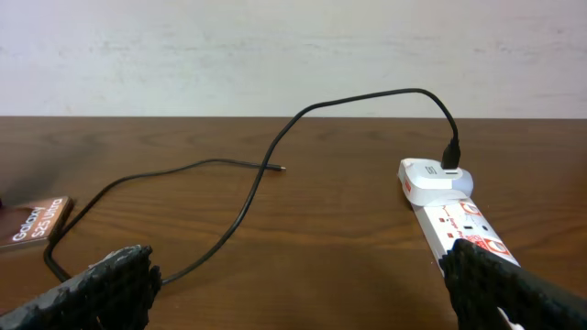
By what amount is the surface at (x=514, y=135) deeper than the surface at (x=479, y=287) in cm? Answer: Roughly 42.7 centimeters.
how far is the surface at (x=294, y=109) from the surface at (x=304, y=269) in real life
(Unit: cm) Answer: Roughly 38.1 centimeters.
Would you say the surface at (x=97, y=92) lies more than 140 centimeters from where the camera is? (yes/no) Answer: No.
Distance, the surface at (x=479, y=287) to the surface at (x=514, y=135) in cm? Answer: Roughly 54.8 centimeters.
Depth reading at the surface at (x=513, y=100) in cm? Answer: Roughly 56.8 centimeters.
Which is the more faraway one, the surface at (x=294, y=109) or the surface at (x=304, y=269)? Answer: The surface at (x=294, y=109).
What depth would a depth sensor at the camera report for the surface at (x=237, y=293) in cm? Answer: Roughly 27.0 centimeters.
